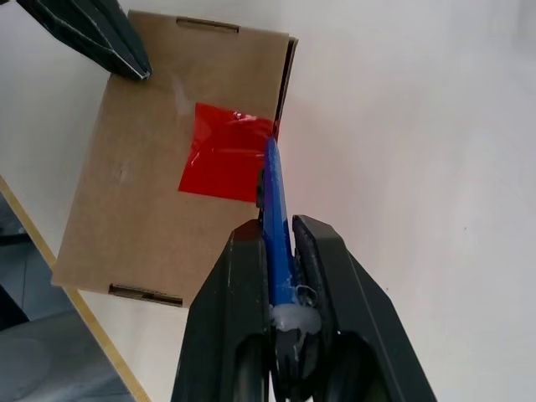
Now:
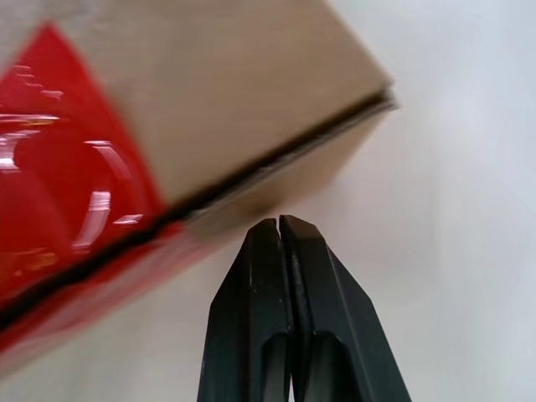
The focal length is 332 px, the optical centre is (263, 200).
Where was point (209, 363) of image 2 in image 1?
on the gripper
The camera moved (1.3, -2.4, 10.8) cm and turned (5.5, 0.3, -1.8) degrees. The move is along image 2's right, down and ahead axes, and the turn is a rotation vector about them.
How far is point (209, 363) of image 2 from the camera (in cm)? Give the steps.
Match in image 1: it moves with the camera, so can't triangulate
Estimated depth ≈ 5.6 cm
